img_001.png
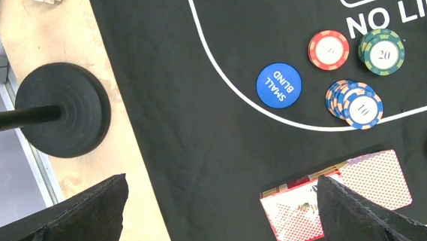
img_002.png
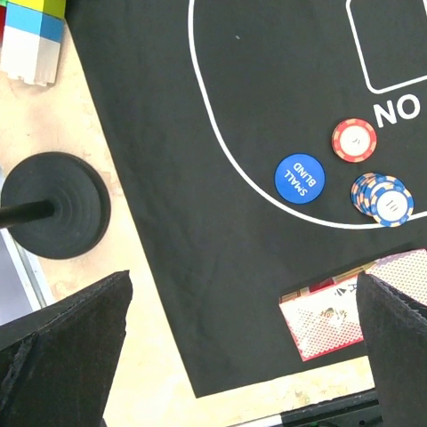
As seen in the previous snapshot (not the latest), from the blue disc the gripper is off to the left.
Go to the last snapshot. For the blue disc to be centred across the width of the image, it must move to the left.
